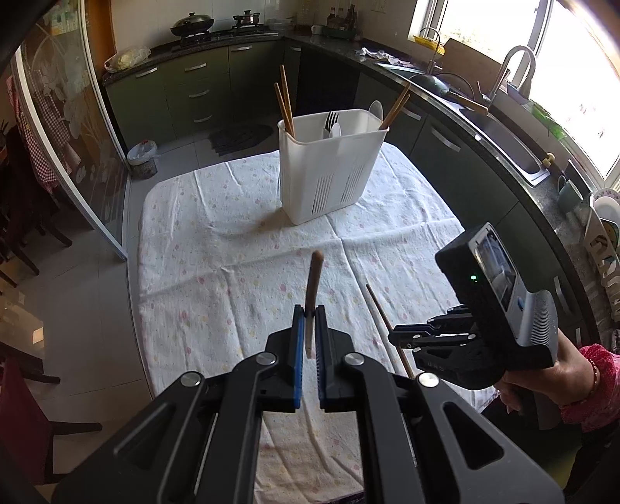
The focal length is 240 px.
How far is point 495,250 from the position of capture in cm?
14.5

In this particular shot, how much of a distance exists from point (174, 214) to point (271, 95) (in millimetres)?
1717

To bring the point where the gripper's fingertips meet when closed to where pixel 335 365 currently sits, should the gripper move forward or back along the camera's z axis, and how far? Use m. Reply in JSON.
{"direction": "back", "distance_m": 0.052}

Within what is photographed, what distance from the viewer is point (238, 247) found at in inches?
13.86

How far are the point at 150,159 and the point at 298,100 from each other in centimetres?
113.1

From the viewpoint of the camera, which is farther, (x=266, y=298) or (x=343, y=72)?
(x=343, y=72)

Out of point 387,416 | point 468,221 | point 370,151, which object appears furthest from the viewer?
point 468,221

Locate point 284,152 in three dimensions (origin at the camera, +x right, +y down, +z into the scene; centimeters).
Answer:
(-3.0, -12.9, 28.2)

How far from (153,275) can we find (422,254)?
0.441 metres

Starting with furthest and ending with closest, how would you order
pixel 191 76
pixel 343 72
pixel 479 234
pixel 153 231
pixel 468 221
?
1. pixel 191 76
2. pixel 343 72
3. pixel 468 221
4. pixel 153 231
5. pixel 479 234

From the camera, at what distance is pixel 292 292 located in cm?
32.5

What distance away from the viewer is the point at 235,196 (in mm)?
404

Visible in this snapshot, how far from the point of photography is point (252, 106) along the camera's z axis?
1.615 meters

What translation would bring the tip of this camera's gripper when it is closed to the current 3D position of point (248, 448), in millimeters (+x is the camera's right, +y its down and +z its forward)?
(-14, 12, -88)

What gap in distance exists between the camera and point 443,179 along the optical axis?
697 millimetres

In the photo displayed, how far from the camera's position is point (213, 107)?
146.1 cm

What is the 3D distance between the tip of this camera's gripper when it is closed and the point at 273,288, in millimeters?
200

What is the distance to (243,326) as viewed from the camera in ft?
0.962

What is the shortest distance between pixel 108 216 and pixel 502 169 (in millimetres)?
1705

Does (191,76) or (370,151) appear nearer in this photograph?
(370,151)

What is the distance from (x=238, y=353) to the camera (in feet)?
0.899

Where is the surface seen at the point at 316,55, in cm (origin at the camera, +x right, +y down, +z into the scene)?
(4.7, -111.6, 99.1)

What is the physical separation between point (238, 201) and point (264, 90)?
1650mm

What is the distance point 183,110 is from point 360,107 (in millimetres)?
1288

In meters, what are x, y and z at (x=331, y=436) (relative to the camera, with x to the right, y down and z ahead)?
(0.029, 0.224, 0.230)

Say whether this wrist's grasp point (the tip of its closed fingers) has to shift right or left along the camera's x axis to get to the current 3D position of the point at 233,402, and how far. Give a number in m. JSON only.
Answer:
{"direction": "left", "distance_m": 0.021}

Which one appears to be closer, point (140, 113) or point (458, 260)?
point (458, 260)
